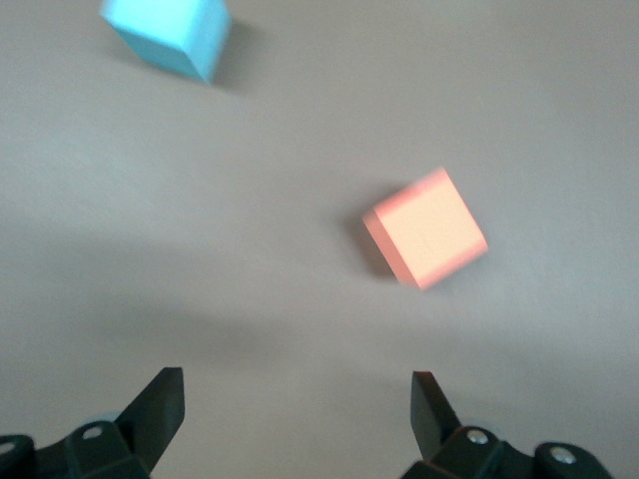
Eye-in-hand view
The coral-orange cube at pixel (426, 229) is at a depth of 269 millimeters.
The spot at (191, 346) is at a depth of 326 millimeters.
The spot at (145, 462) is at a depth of 123 millimeters.
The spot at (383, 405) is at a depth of 331 millimeters.
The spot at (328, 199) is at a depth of 333 millimeters.
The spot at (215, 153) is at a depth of 329 millimeters.
